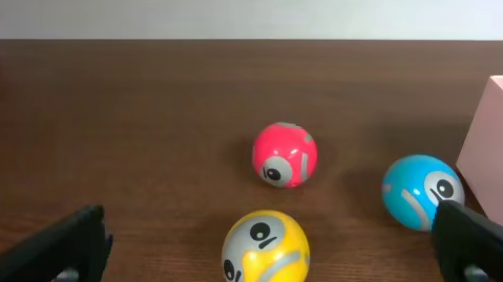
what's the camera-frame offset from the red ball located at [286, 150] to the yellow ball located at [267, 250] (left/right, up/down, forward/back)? Left 1.4 centimeters, then down 4.7 centimeters, then back 8.8 centimeters
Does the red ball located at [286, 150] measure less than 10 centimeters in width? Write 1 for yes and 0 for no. 1
